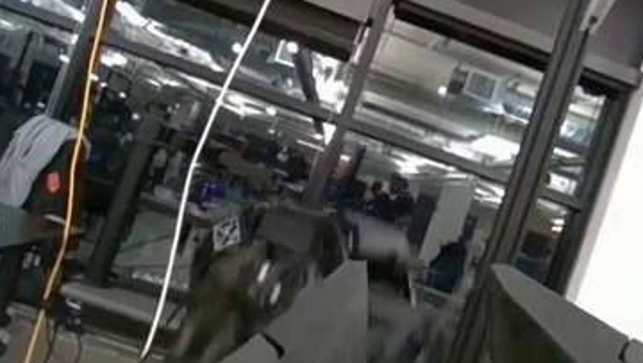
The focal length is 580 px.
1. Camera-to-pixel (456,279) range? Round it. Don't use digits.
twelve feet
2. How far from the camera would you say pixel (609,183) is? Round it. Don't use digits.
eleven feet
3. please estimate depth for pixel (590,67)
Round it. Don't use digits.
eleven feet
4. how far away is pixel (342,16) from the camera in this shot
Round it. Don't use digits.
twelve feet
